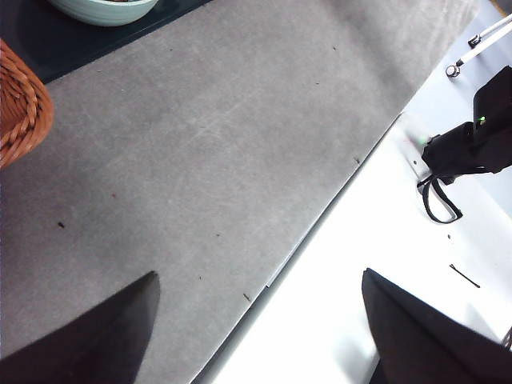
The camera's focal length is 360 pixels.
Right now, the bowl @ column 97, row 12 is 276 millimetres from the gripper tips.
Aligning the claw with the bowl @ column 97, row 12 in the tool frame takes 133 millimetres left and 104 millimetres up.
